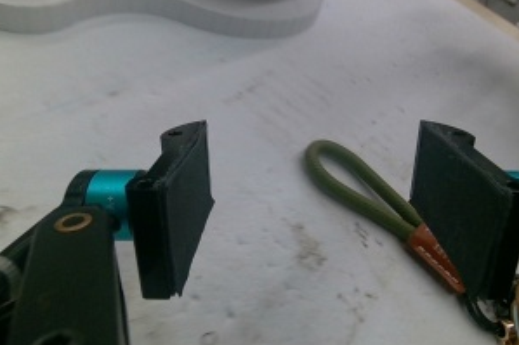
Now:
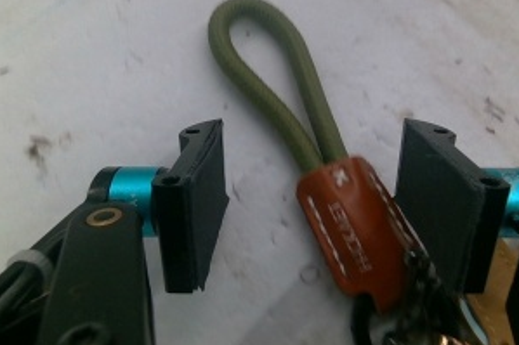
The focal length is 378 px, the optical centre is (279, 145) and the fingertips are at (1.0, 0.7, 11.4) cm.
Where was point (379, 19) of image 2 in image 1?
[286, 158]
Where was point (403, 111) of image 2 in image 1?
[296, 224]
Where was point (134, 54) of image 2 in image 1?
[100, 155]
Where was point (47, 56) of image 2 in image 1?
[29, 146]
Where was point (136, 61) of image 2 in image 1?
[101, 160]
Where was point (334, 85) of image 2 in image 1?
[248, 199]
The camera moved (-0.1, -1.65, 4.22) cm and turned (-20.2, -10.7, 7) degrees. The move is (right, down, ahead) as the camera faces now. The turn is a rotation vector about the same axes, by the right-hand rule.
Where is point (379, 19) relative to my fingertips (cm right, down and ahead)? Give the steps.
In image 1: (286, 158)
Lens distortion: small
With the camera's turn undone = (286, 158) rotated by (20.2, 10.7, -7) degrees = (354, 14)
Shift in x = 354 − 379 = -25 px
Pixels from centre = 354 − 279 = 75 px
Depth = (focal length × move right − pixels from centre × move ahead) / shift = (378 × (-0.1) − 75 × 4.22) / (-25) = (-37.8 − 316.5) / (-25) = -354.3 / (-25) = 14.2 cm
Right of the camera = (x − centre x) × depth / focal length = (379 − 279) × 14.2 / 378 = 3.8 cm
Down from the camera = (y − centre y) × depth / focal length = (19 − 145) × 14.2 / 378 = -4.7 cm
Offset = (right, down, depth) − fingertips = (3.8, -4.7, 14.2) − (1.0, 0.7, 11.4) = (2.8, -5.4, 2.8) cm
Would the fingertips close on that exact spot? no
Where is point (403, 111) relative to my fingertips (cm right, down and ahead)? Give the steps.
In image 1: (296, 224)
Lens distortion: small
With the camera's turn undone = (296, 224) rotated by (20.2, 10.7, -7) degrees = (370, 82)
Shift in x = 370 − 403 = -33 px
Pixels from centre = 370 − 279 = 91 px
Depth = (focal length × move right − pixels from centre × move ahead) / shift = (378 × (-0.1) − 91 × 4.22) / (-33) = (-37.8 − 384.02) / (-33) = -421.82 / (-33) = 12.8 cm
Right of the camera = (x − centre x) × depth / focal length = (403 − 279) × 12.8 / 378 = 4.2 cm
Down from the camera = (y − centre y) × depth / focal length = (111 − 145) × 12.8 / 378 = -1.2 cm
Offset = (right, down, depth) − fingertips = (4.2, -1.2, 12.8) − (1.0, 0.7, 11.4) = (3.2, -1.9, 1.4) cm
Would the fingertips close on that exact spot? no
